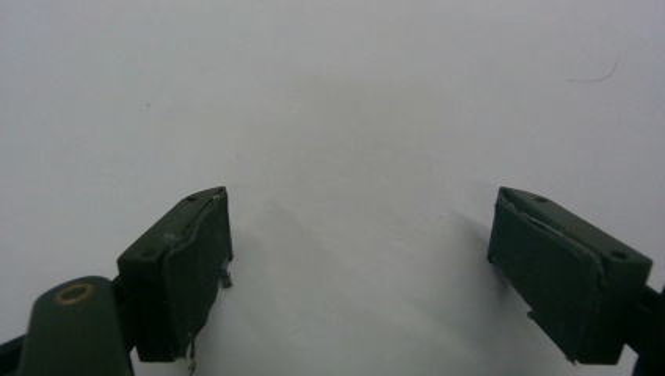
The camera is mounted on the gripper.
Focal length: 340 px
Which of the two, the surface at (535,30) or the surface at (101,127), is further from the camera?
surface at (535,30)
Estimate depth: the surface at (83,201). Answer in centimeters. Leave out the unit.
11.9
What's the camera depth reading for the surface at (540,138) (centimeters)? Leave out the unit.
13.4
please estimate depth for the surface at (408,177)
Answer in centimeters. Leave out the unit.
12.6
Between the surface at (408,177) and the surface at (540,138), how far is it (centimeters)? Leave out the unit.
5.7
